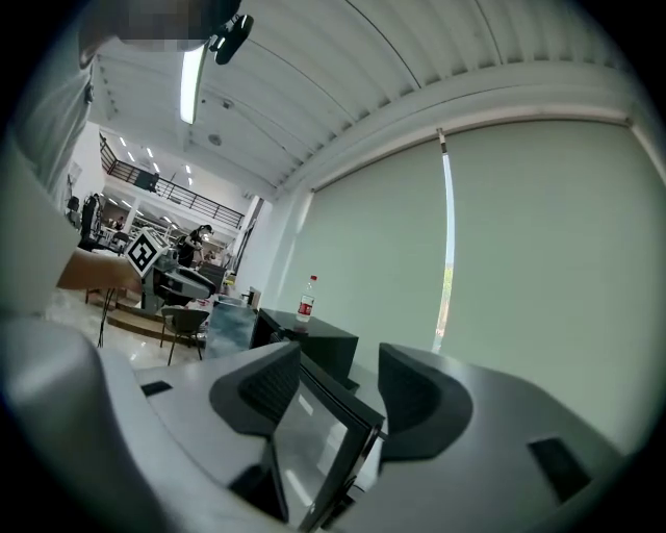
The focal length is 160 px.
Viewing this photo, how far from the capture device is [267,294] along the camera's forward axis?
186.0cm

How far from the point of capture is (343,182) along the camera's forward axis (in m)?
1.69

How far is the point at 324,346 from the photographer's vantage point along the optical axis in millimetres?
564

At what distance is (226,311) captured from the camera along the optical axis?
1514 mm

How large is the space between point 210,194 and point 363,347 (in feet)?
26.81

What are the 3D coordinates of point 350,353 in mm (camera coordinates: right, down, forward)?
(62, 396, 672)

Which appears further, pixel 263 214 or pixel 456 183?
pixel 263 214

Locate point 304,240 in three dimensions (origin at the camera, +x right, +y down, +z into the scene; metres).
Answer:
(-0.408, -0.338, 1.931)

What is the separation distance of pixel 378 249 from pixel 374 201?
462 mm

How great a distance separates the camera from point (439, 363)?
0.06m

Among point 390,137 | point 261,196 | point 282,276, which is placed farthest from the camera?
point 261,196

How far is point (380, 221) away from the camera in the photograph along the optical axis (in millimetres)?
1148

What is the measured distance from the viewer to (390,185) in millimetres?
1166

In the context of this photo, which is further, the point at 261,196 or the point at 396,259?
the point at 261,196

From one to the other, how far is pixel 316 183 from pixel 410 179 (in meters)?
1.44

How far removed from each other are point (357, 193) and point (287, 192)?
5.217ft

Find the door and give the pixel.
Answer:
[327, 426]

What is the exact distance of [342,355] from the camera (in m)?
0.64
